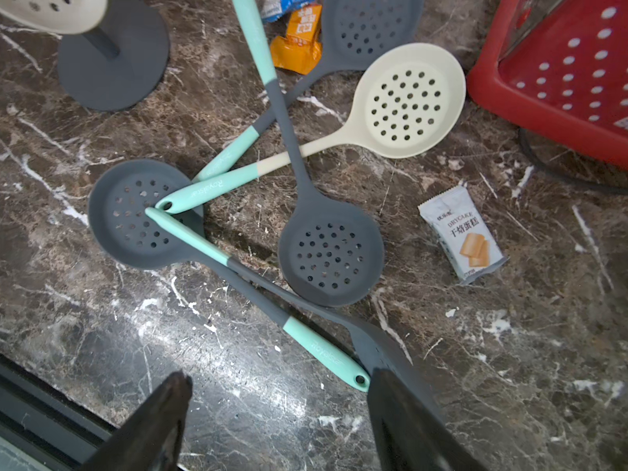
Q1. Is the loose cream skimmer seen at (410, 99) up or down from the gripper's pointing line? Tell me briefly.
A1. Shift up.

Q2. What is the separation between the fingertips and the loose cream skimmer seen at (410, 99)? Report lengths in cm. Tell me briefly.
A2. That's about 29.0 centimeters.

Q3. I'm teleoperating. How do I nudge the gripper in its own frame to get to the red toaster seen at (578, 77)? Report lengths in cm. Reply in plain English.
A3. 24.4 centimeters to the right, 9.9 centimeters up and 18.7 centimeters forward in the gripper frame.

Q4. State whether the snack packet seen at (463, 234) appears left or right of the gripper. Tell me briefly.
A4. Right, no doubt.

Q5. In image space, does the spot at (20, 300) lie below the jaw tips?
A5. No.

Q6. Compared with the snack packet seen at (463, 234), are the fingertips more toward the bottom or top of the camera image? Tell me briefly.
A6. The fingertips are closer to the bottom edge than the snack packet seen at (463, 234).

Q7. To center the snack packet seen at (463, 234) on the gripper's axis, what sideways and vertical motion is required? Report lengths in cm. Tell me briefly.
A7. Shift 18.1 centimeters to the right and 3.0 centimeters down.

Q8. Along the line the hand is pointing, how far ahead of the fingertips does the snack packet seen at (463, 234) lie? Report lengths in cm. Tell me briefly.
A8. 17.4 centimeters forward.

